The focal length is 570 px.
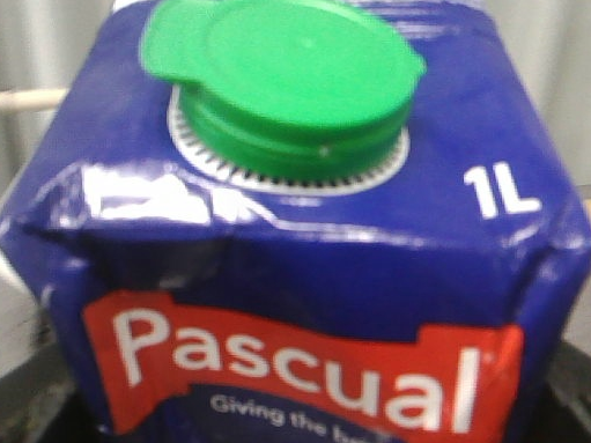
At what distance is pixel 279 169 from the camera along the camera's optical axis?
0.197ft

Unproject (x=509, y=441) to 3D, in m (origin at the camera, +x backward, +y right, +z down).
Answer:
(-0.075, 0.028, 0.028)

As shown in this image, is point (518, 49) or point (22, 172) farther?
point (518, 49)

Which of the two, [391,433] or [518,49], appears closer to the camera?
[391,433]

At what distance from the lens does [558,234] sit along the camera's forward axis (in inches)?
2.28

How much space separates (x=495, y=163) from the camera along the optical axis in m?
0.064

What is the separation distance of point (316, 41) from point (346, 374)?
0.039 metres

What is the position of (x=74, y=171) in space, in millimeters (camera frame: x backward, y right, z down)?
(-63, -24, -6)

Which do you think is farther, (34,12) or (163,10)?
(34,12)

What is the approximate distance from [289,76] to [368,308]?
2.6 centimetres

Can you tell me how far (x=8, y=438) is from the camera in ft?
0.219

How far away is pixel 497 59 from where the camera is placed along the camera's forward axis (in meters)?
0.078

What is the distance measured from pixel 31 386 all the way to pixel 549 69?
644 millimetres

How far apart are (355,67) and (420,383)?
1.45 inches

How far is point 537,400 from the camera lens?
7.4cm

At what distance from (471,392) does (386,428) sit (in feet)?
0.040

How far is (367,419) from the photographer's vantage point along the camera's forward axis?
0.072 m

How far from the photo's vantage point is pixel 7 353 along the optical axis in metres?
0.428

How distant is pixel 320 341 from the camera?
0.065 metres

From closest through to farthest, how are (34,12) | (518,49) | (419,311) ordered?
(419,311) < (34,12) < (518,49)

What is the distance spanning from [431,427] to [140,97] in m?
0.055

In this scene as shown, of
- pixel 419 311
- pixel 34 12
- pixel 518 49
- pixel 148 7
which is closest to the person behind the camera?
pixel 419 311

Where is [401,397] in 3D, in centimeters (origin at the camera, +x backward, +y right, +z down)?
(-6.9, 1.3, 2.1)
